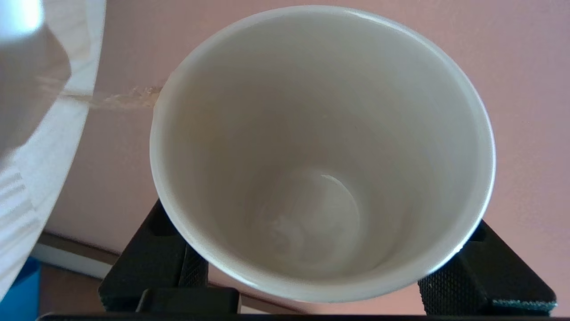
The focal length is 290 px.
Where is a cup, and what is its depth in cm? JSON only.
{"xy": [320, 147], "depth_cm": 12.6}
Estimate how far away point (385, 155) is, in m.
0.10
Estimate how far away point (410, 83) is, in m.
0.08
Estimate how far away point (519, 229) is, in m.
0.31
